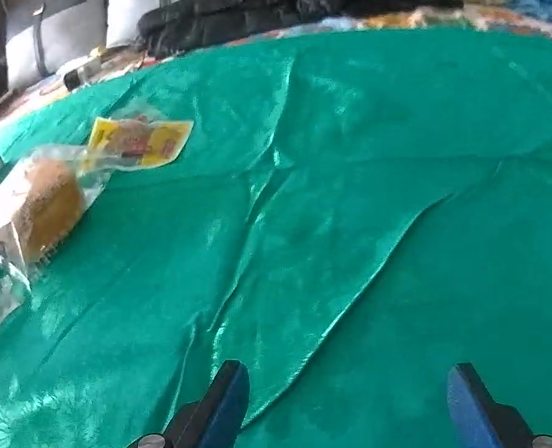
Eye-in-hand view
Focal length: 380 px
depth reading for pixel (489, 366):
5 inches
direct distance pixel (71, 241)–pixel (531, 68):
19 inches
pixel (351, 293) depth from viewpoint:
7 inches
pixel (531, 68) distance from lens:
13 inches
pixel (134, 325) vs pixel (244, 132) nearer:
Pixel (134, 325)
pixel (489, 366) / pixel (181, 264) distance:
7 inches
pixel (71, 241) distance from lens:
10 inches
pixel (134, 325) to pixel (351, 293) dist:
4 inches
